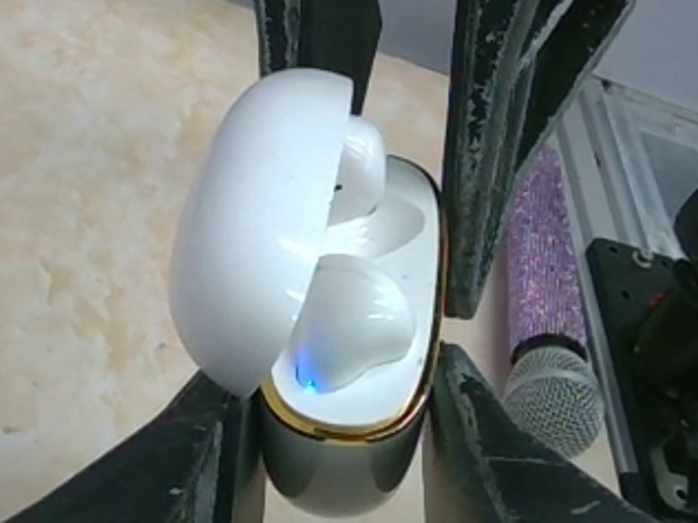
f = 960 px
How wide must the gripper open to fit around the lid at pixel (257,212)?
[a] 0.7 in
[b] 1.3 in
a
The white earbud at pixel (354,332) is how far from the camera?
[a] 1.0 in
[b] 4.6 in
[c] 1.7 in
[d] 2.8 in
b
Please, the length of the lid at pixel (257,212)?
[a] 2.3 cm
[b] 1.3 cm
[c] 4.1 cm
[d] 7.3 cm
c
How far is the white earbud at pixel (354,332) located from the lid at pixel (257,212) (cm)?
1.9 cm
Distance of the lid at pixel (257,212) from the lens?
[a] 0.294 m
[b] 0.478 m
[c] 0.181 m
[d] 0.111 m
d
